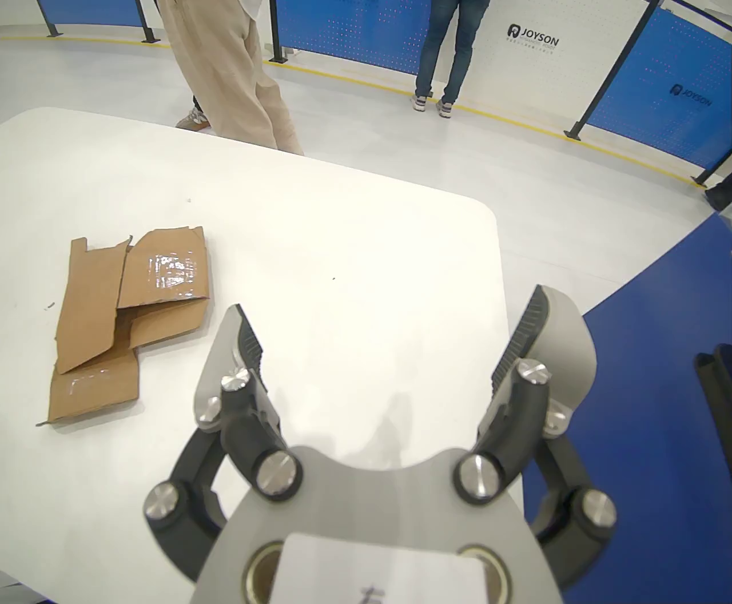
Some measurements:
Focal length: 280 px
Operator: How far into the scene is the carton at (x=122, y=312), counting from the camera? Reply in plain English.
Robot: Depth: 0.28 m.
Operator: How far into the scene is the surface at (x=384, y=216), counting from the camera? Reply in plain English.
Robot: Depth: 0.46 m.
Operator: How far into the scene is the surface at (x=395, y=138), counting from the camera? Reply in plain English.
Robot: Depth: 2.17 m.
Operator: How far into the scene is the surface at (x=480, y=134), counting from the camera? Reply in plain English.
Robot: Depth: 2.57 m.
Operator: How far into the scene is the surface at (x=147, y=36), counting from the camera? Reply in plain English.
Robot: Depth: 2.62 m.
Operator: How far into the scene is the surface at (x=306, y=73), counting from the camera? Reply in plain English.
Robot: Depth: 2.71 m.
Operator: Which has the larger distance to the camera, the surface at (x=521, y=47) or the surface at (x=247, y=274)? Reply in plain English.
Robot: That's the surface at (x=521, y=47).
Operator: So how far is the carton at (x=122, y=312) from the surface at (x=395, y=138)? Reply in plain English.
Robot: roughly 2.29 m
